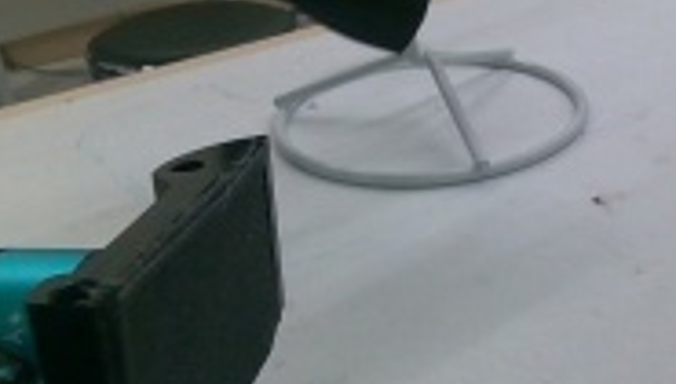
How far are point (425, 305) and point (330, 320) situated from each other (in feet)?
0.088

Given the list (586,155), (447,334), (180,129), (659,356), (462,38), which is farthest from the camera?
(462,38)

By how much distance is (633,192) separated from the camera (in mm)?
269

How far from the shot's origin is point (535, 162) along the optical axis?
0.297 m

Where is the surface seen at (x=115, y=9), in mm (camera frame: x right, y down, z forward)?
(-494, -421, 1932)

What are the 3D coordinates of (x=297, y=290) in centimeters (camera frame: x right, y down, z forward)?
(-1.0, 2.9, 24.5)

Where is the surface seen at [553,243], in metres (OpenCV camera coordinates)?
(0.069, 0.017, 0.249)

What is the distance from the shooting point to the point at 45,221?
305 mm

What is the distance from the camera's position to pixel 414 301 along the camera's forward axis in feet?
0.765

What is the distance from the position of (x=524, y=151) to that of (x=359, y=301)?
0.100 meters

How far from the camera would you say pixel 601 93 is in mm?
348

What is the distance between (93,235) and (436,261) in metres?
0.119

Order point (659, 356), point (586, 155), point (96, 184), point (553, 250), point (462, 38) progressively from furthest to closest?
point (462, 38)
point (96, 184)
point (586, 155)
point (553, 250)
point (659, 356)

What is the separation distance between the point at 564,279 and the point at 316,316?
73 mm

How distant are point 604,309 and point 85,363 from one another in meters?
0.175

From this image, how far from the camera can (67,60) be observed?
250.2 cm

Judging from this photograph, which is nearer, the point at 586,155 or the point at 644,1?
the point at 586,155

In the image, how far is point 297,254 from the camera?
0.867 feet

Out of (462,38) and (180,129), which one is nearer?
(180,129)

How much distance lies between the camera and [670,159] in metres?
0.287

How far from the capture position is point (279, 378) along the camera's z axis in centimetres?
21.3

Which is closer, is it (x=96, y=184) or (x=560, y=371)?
(x=560, y=371)

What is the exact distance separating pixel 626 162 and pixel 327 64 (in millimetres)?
183
